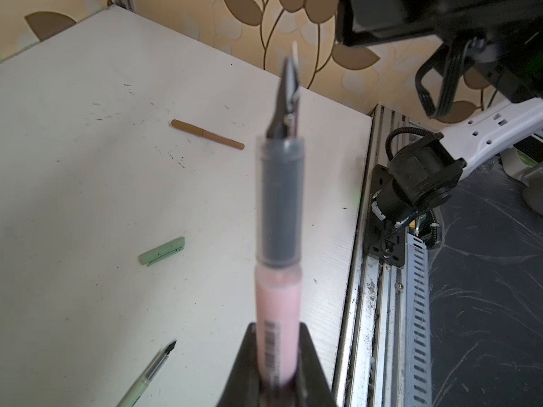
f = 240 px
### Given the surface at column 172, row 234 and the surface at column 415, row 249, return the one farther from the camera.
the surface at column 415, row 249

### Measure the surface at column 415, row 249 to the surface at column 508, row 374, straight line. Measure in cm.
around 19.7 centimeters

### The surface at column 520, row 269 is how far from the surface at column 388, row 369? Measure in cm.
around 35.0 centimeters

